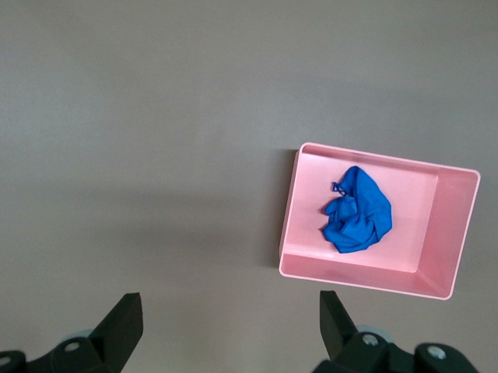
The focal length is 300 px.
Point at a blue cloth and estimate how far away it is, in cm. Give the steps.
Pixel: (360, 219)
Edges: (327, 240), (379, 188)
Size in the image = √((379 - 327)² + (240 - 188)²) = 74 px
Real size ≈ 14.9 cm
Depth = focal length × real size / size in the image = 300 × 14.9 / 74 = 60.4 cm
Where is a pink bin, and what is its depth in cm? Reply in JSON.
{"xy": [415, 259], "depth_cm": 64.5}
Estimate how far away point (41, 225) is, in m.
0.640
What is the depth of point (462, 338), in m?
0.668
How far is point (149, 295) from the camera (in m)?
0.658
